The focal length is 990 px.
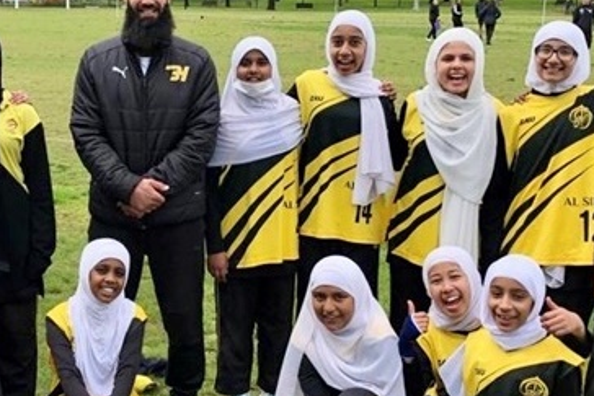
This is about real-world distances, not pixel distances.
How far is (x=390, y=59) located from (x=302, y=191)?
19188mm

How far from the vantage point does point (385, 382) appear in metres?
4.22

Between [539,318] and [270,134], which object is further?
[270,134]

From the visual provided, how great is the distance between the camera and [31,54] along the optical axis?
79.3 ft

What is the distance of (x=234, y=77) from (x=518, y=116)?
4.41 ft

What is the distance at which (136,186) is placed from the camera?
4.39 meters

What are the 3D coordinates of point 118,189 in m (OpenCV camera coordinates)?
(-0.81, -0.04, 4.41)

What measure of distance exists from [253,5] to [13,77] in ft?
161

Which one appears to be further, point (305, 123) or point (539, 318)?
point (305, 123)

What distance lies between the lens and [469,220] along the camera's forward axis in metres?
4.69

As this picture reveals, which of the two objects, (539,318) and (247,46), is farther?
(247,46)

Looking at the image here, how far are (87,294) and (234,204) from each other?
964 millimetres

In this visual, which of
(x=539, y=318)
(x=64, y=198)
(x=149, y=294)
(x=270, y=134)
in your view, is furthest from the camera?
(x=64, y=198)

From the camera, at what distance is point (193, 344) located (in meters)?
4.77

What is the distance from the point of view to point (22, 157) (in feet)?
14.5

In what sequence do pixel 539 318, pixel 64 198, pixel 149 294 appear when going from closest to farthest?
pixel 539 318 → pixel 149 294 → pixel 64 198

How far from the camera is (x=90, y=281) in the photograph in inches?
161

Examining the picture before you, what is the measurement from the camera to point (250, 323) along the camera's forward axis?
5031 mm

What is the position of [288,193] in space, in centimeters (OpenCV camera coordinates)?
(-5, -2, 487)

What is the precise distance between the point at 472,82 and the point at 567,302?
108 centimetres

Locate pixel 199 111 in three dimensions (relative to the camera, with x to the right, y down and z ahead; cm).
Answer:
(-46, -41, 461)

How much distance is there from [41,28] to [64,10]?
22.6 metres

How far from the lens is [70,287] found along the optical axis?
23.4ft
